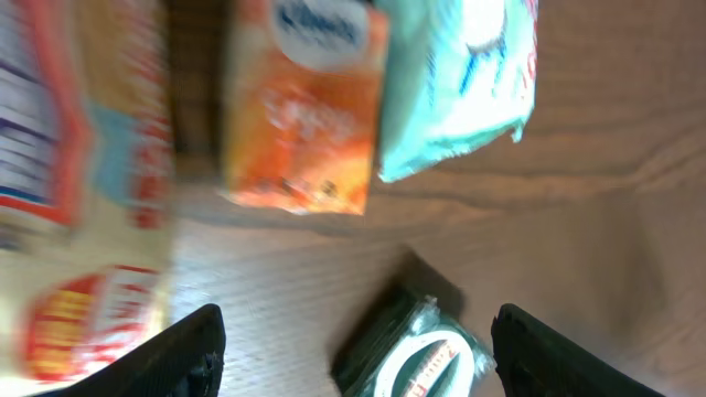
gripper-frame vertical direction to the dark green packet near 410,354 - down
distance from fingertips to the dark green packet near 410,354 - 8.9 centimetres
